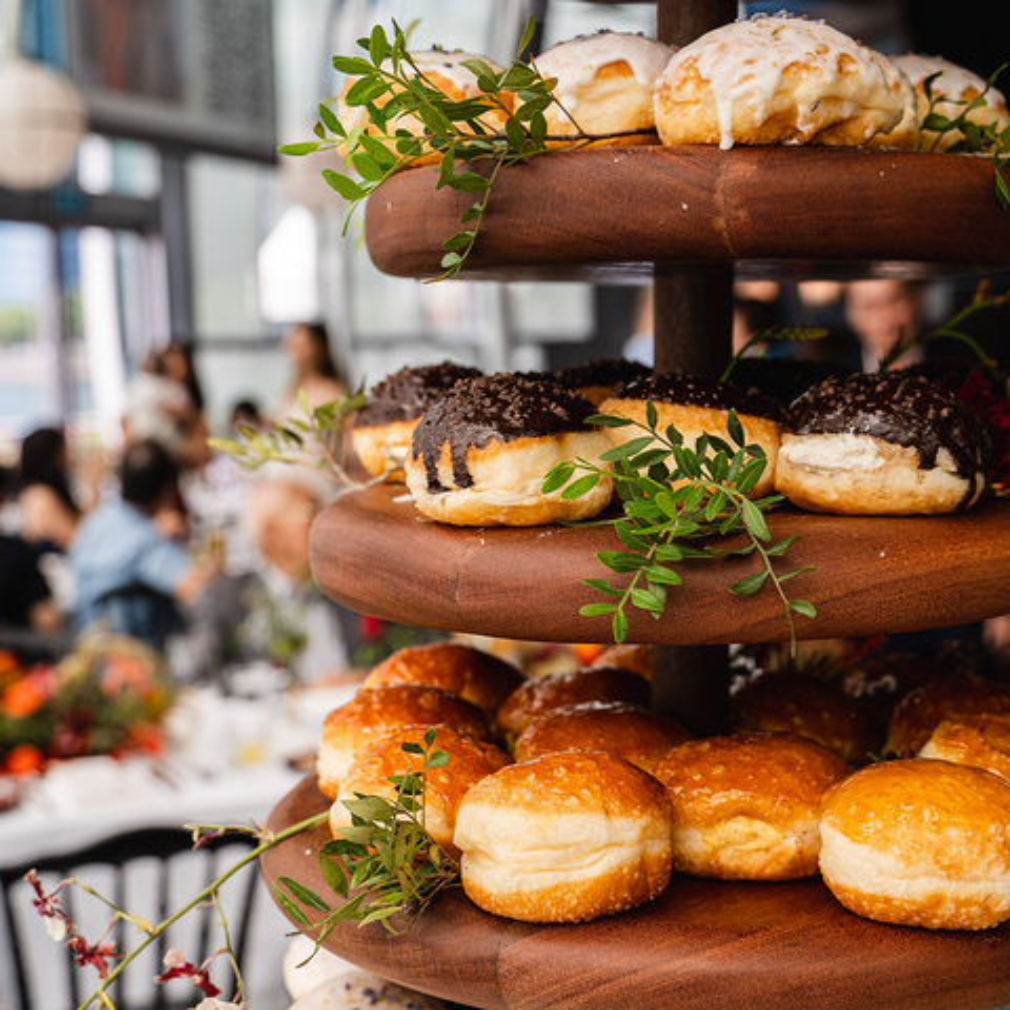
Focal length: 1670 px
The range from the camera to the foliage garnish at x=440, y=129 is 66 centimeters.
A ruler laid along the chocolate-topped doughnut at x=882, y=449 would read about 8 centimeters.
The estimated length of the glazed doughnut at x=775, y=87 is 9 centimeters.
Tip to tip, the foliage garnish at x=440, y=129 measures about 14 centimeters.
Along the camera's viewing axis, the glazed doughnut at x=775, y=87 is 65 centimeters out.
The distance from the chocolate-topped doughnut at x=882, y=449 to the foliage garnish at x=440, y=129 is 22 centimeters.
